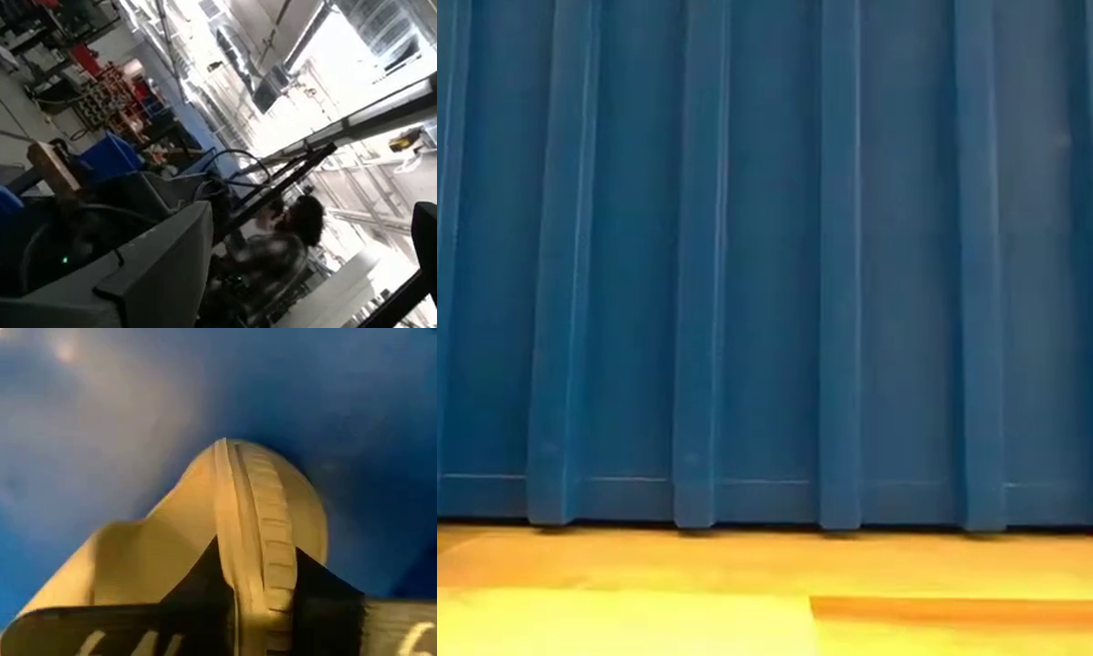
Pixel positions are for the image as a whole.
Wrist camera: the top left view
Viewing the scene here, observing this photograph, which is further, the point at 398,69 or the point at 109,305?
the point at 398,69

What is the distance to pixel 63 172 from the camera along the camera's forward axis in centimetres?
178.4

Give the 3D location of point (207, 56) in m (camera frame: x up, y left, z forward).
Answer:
(1.583, 0.142, 5.833)

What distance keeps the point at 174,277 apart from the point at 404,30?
263.9 cm

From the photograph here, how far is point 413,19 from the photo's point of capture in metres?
2.189

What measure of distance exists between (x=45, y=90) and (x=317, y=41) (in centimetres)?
394.9

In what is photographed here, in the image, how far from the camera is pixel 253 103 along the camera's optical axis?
575.9cm

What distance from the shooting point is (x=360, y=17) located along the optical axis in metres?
2.508

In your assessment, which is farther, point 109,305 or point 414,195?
point 414,195

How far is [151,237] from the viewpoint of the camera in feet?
0.274

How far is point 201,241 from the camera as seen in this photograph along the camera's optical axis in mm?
95

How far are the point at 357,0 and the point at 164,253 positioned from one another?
9.113 feet

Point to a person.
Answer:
(290, 237)

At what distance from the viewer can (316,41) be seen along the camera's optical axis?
3774 mm

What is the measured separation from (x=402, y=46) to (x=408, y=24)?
15.2 centimetres

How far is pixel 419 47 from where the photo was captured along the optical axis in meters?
2.251

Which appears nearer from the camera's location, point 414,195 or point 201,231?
point 201,231

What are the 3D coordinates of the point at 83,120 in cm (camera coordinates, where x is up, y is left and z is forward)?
(61.8, 187.0, 590.1)
